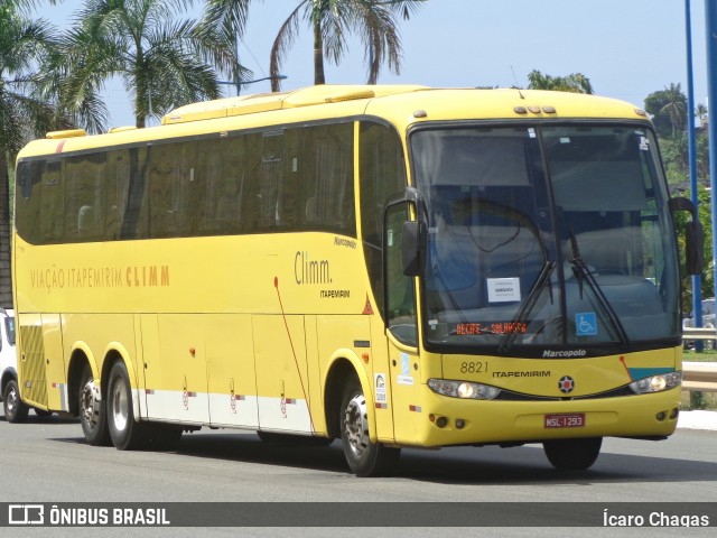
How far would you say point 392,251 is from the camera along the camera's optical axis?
51.2ft

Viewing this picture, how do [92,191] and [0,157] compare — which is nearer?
[92,191]

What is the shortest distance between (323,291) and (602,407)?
313 centimetres

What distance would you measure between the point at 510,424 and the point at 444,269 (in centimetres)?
145

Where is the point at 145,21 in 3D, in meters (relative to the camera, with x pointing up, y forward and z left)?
(5.90, 41.56, 5.09)

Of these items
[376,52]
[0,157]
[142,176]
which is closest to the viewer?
[142,176]

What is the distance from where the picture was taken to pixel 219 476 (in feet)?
54.0

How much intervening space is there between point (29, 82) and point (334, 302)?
94.3 ft

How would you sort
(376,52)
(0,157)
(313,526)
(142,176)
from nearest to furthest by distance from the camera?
(313,526) < (142,176) < (376,52) < (0,157)

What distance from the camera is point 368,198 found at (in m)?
16.1

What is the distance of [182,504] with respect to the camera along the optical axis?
44.4ft

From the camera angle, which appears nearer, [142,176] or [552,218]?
[552,218]

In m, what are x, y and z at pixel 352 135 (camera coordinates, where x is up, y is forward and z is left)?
(1.27, 16.48, 0.06)

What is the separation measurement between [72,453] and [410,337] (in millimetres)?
6527

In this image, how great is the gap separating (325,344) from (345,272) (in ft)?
2.83

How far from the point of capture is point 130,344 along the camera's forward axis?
2131 cm

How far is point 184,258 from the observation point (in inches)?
777

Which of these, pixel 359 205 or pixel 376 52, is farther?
pixel 376 52

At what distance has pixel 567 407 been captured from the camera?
1510 cm

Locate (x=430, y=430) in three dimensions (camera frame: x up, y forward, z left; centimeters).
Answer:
(-139, 1491, -62)

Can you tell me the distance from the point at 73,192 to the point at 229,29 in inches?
689

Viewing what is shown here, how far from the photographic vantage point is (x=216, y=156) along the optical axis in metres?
19.1

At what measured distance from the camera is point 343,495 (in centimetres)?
1409
